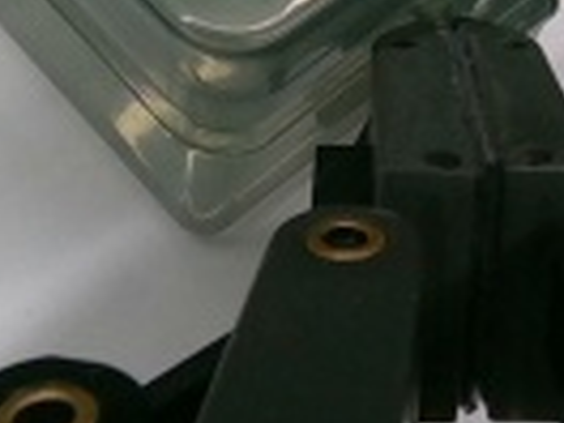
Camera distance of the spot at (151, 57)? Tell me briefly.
Roughly 3.4 in from the viewpoint.
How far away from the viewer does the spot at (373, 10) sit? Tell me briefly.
Close to 3.4 in.
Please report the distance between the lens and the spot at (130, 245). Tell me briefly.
It's about 4.9 in away.
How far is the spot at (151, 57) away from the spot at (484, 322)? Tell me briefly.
Estimated: 1.5 in.
